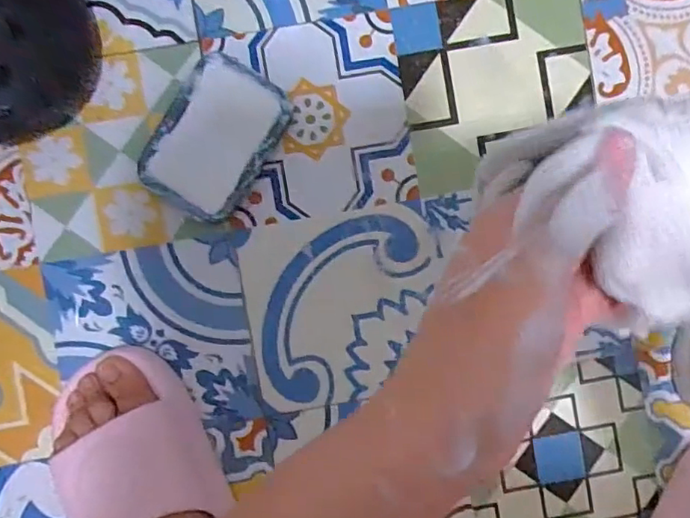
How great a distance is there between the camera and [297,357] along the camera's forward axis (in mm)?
455

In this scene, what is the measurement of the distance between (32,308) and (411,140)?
323 millimetres

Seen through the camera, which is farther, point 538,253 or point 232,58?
point 232,58

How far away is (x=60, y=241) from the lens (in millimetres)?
447

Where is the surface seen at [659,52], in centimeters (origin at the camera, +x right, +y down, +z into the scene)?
(24.9, -16.4, 45.5)

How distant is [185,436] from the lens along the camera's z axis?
43.6 cm

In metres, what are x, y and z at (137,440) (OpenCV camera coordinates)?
(-0.148, 0.130, 0.411)

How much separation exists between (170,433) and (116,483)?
0.048 metres

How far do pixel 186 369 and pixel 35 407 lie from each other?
12.4 cm

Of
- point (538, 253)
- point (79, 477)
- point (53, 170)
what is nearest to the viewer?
point (538, 253)

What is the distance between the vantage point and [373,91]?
1.485 ft

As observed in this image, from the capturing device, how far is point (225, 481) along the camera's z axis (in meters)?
0.450

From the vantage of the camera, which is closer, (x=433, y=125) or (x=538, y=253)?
(x=538, y=253)

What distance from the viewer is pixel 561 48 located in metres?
0.454

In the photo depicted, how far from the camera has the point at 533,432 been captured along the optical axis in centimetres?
46.0

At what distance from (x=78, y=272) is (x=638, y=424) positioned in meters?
0.459

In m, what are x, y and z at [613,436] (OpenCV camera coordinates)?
(0.215, 0.142, 0.460)

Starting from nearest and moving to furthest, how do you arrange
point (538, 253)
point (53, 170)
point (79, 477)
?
point (538, 253)
point (79, 477)
point (53, 170)

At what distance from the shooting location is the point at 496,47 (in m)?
0.455

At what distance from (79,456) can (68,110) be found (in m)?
0.253

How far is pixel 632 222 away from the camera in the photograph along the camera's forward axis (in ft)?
0.564

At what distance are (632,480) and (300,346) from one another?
0.288 m

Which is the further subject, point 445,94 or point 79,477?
point 445,94
